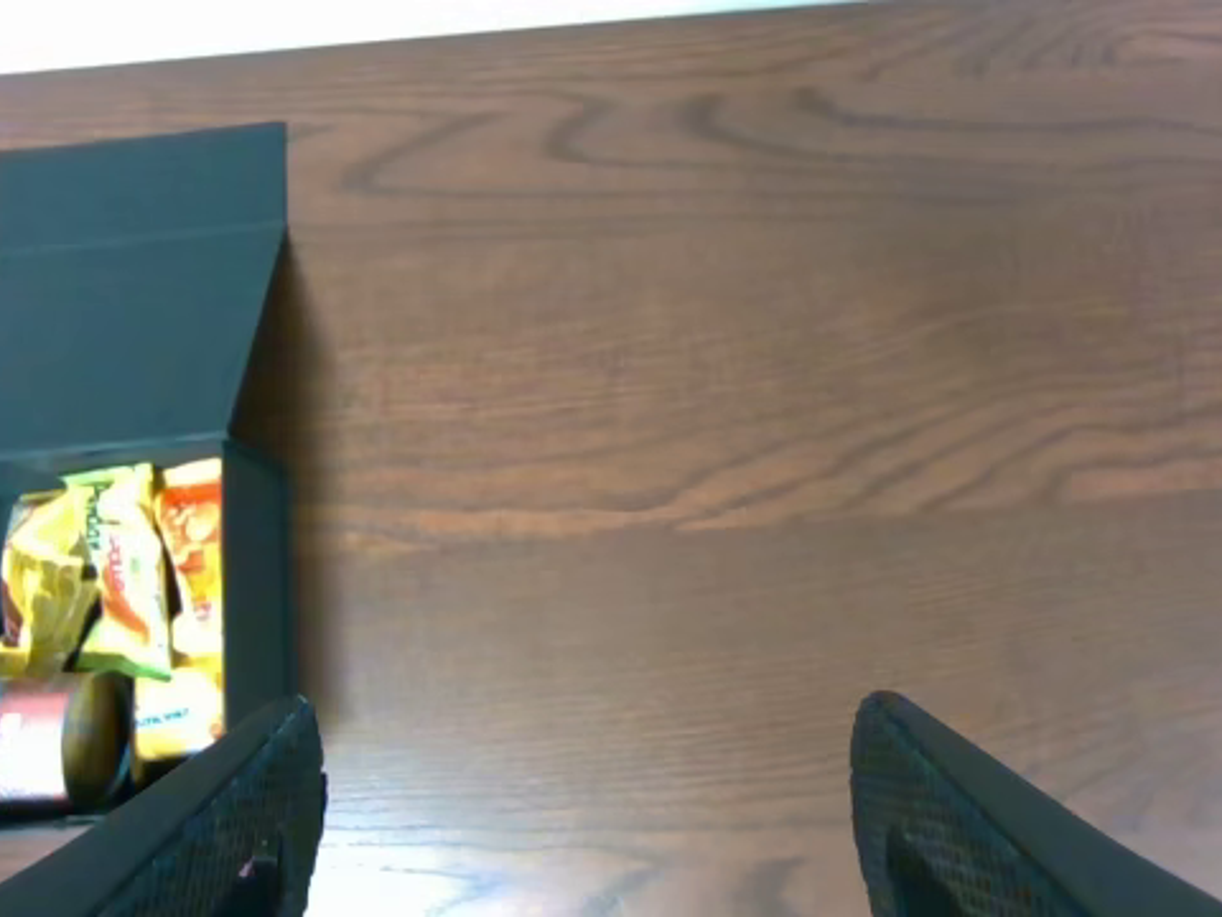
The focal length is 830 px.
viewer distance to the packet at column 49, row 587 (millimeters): 435
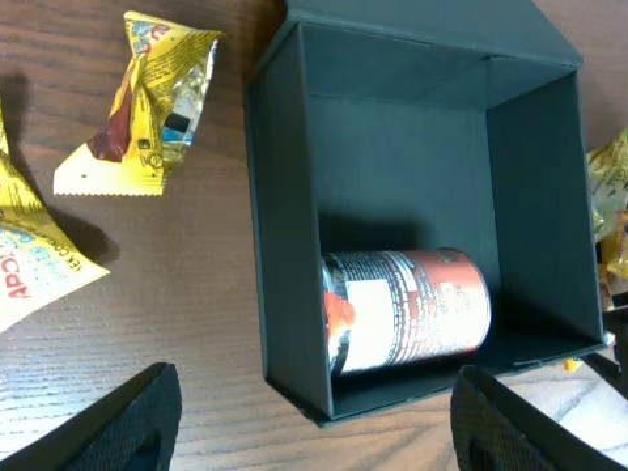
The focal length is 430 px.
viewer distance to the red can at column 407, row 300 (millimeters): 215
